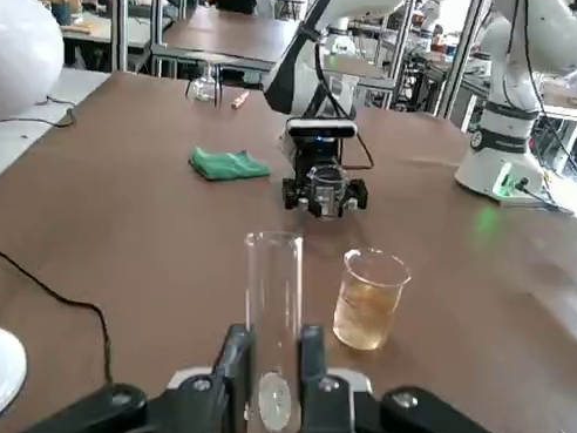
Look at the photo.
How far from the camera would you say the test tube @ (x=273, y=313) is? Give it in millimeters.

It's about 148 mm away.

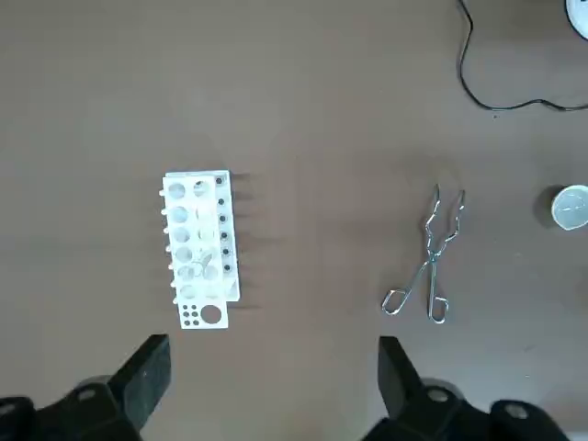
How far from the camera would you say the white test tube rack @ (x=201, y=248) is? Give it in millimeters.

It's about 494 mm away.

